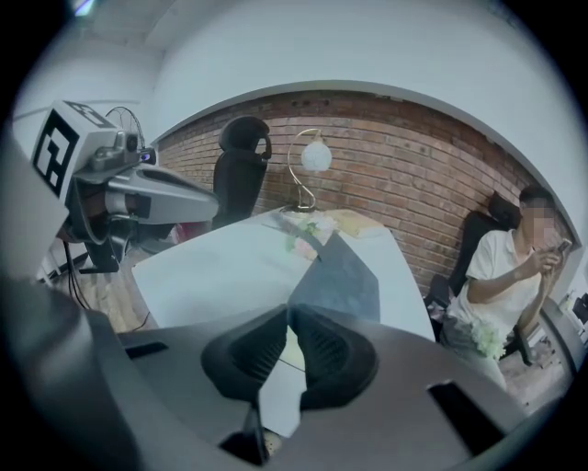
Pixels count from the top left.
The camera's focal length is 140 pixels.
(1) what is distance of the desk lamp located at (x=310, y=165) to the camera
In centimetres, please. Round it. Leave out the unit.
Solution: 54
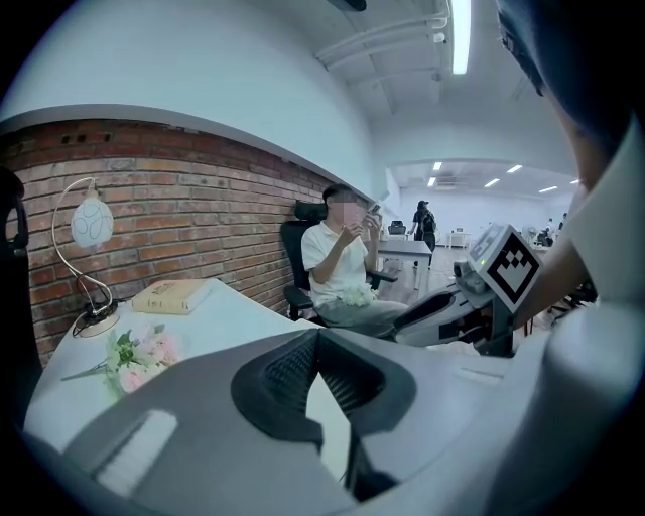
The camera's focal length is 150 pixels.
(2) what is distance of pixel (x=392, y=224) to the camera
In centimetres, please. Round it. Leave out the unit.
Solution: 402
